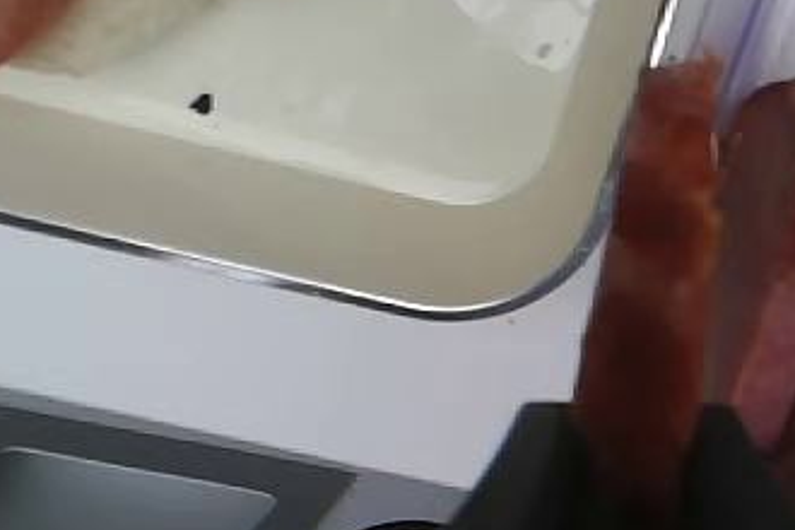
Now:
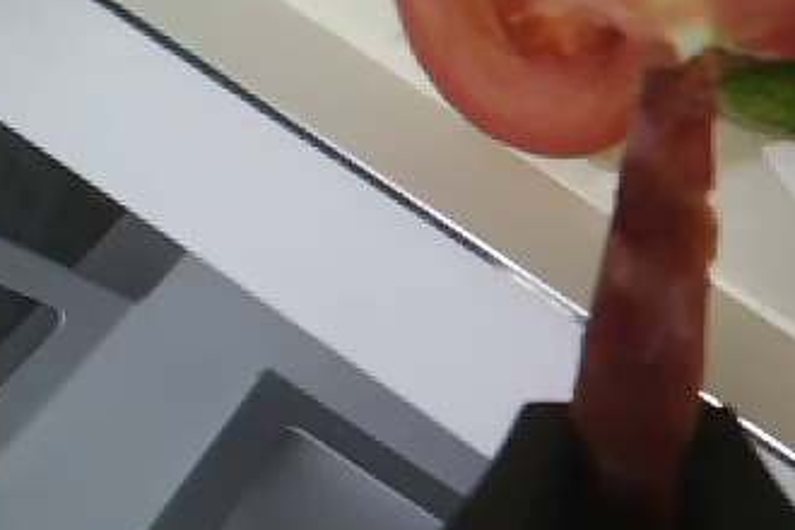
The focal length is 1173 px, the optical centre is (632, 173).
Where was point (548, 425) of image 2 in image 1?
on the gripper
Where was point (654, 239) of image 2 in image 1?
moved
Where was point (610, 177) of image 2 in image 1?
[86, 77]
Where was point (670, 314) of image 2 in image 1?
moved
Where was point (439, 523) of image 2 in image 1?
[201, 481]
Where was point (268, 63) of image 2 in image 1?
out of view
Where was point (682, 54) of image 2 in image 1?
out of view
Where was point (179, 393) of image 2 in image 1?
out of view
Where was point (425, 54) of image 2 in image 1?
out of view
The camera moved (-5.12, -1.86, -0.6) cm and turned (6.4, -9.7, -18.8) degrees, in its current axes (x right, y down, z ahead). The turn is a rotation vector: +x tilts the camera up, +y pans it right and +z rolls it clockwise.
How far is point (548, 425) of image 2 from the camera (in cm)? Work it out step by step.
Same point in image 1: it moves with the camera, so can't triangulate
Depth by eye ≈ 11.1 cm
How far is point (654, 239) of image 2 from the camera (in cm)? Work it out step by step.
Same point in image 1: it moved, so can't triangulate
Depth by eye ≈ 11.1 cm
